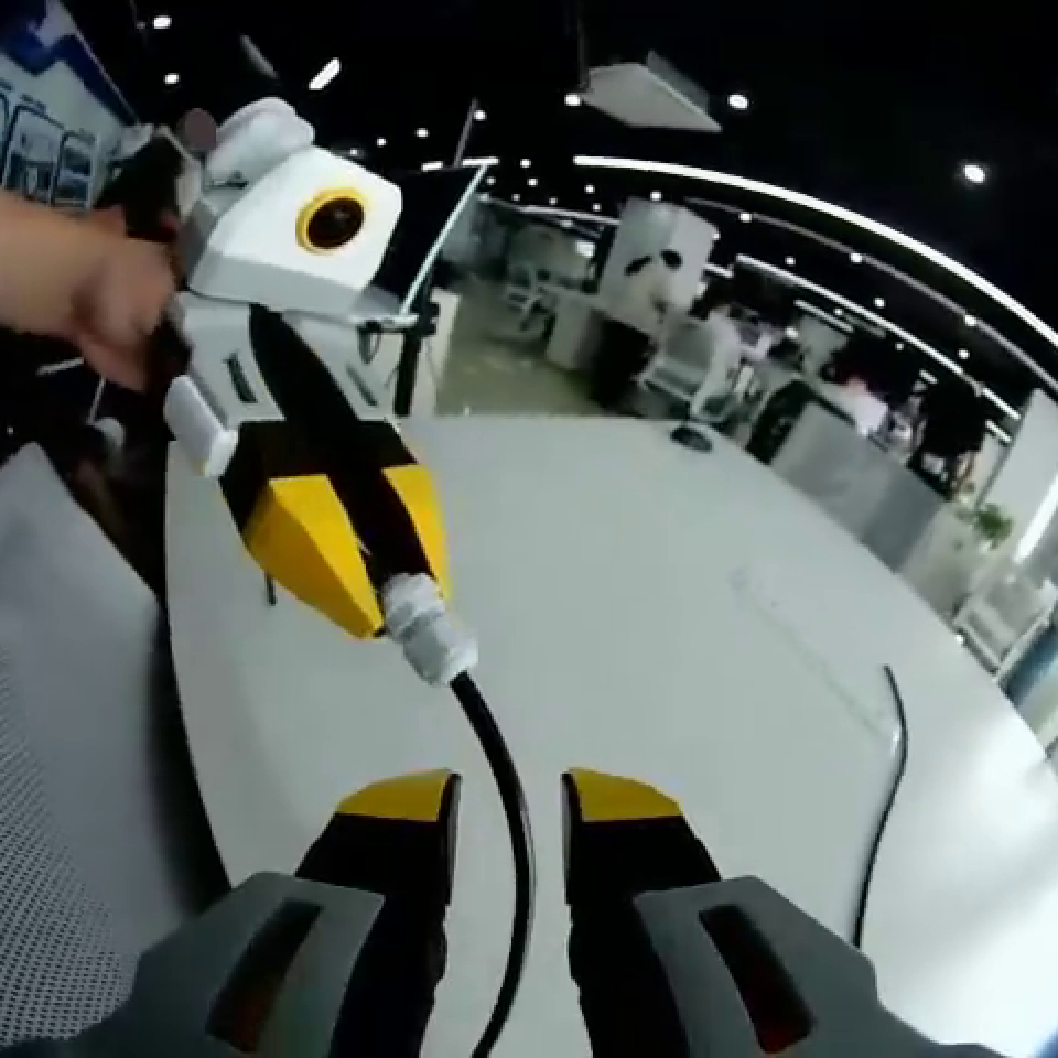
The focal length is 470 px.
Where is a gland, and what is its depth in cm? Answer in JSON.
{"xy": [428, 631], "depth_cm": 11.4}
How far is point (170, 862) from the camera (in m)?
0.164
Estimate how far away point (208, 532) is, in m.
0.369
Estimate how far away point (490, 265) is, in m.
4.640
